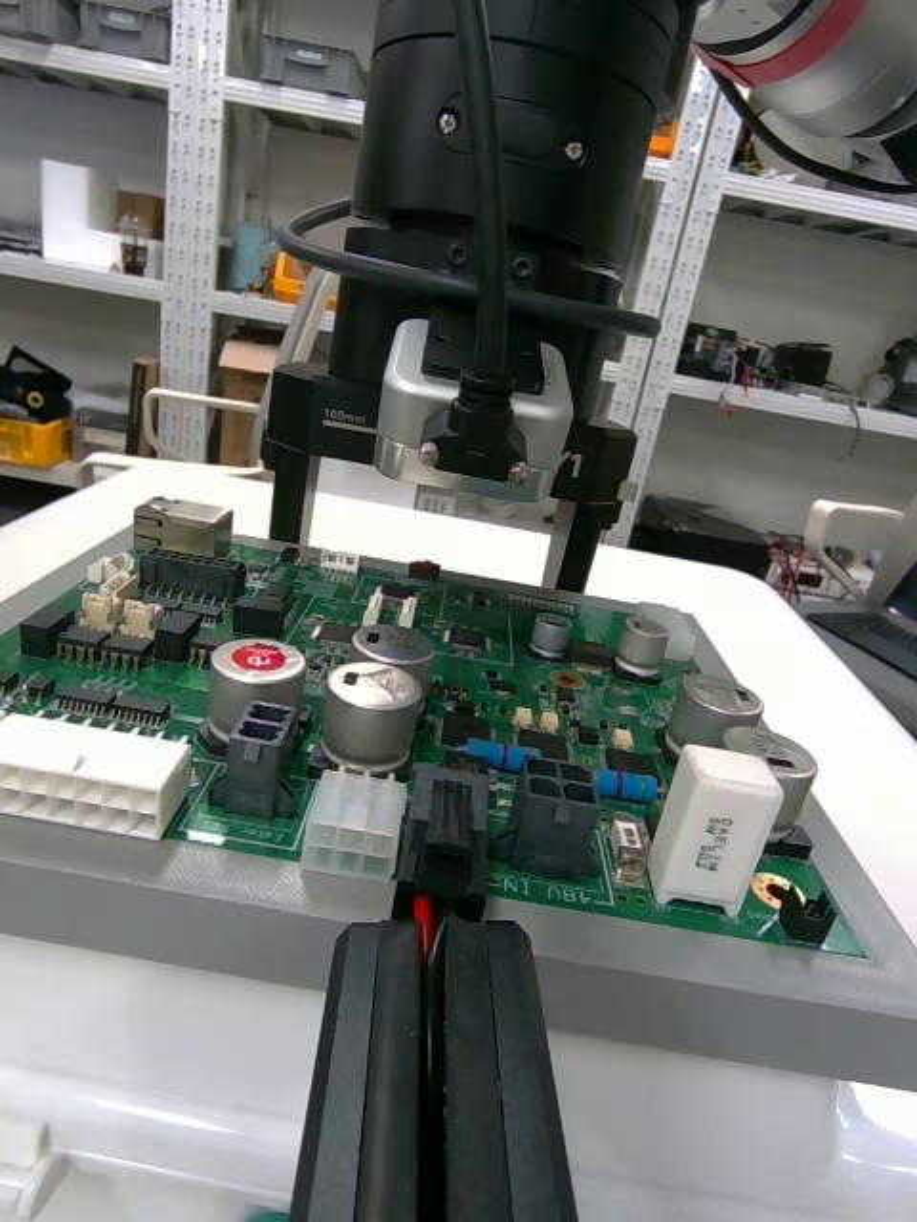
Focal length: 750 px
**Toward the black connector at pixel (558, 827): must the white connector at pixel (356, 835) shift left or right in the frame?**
Right

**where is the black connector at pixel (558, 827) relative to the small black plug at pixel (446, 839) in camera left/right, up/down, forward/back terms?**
Right 1.8 cm; up 0.0 cm; forward 0.5 cm

